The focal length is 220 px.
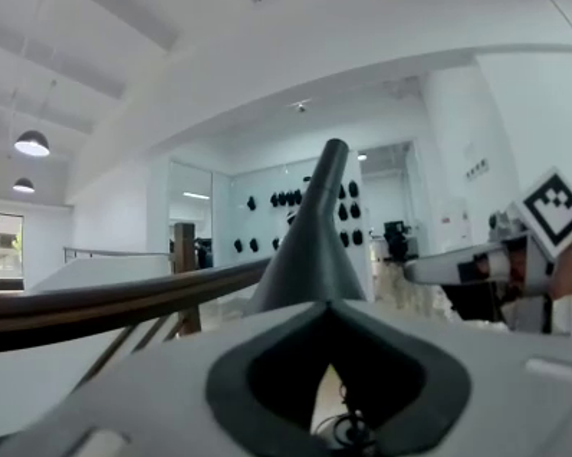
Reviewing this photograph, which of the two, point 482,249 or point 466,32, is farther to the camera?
point 466,32

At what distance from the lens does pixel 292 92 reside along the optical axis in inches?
58.98

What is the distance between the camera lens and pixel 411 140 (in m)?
2.775

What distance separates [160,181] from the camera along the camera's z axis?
10.012 ft

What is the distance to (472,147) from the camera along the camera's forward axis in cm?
140.4

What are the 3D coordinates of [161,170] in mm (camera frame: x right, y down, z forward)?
(-1915, -828, 3076)

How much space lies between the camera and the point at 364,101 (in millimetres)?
3071

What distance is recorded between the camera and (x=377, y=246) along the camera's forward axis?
5.696 m

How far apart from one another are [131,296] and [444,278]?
49.9 centimetres

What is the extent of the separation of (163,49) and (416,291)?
5.572m

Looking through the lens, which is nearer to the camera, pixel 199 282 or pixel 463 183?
pixel 199 282

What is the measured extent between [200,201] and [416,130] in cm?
427.6

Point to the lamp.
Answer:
[314,240]

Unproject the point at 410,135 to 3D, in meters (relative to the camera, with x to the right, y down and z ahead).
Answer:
(1.891, -1.399, 2.776)

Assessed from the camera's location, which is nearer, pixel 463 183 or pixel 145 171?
pixel 463 183

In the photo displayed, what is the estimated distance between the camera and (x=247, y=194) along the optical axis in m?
4.157

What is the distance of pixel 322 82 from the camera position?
1.360m

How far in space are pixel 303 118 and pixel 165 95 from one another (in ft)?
7.415
